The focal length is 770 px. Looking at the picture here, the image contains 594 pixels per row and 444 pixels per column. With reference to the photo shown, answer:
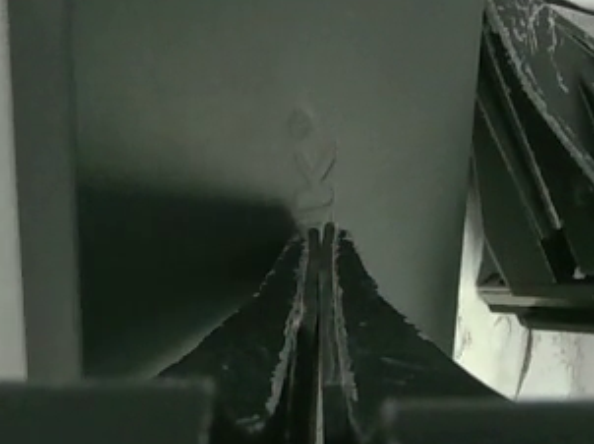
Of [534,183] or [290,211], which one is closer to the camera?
[290,211]

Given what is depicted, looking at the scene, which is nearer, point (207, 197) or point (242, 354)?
point (242, 354)

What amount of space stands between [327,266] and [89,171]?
4.0cm

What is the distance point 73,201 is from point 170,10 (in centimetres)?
3.2

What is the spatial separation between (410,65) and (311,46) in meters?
0.027

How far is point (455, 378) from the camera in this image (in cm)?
8.2

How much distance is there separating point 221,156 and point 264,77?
1.5 centimetres

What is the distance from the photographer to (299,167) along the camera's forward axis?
0.141 meters

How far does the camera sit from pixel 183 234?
130 millimetres

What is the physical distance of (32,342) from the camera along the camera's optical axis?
144 millimetres

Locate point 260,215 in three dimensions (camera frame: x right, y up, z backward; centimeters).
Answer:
(-0.6, 0.1, -13.9)

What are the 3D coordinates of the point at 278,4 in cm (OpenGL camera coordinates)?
(-0.3, 3.7, -12.8)

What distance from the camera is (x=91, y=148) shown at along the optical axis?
11.6 cm

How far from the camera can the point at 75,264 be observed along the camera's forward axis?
0.120 m

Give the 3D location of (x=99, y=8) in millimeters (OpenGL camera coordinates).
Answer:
(-29, 31, -110)

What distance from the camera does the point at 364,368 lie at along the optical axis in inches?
3.30

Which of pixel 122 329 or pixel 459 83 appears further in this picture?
pixel 459 83

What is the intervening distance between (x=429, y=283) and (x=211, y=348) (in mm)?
96

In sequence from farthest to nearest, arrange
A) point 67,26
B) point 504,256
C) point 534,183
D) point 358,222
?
point 504,256 → point 534,183 → point 358,222 → point 67,26

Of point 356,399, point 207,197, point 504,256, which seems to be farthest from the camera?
point 504,256

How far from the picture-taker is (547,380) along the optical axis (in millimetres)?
292

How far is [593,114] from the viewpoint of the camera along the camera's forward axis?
0.194 metres

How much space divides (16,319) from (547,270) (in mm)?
132
